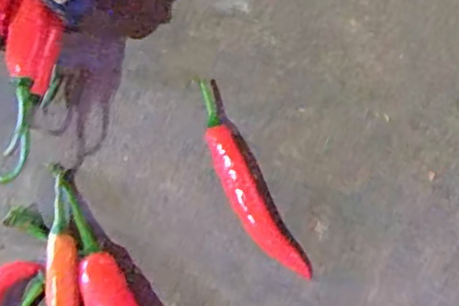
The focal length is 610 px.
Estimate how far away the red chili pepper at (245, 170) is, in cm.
36.7
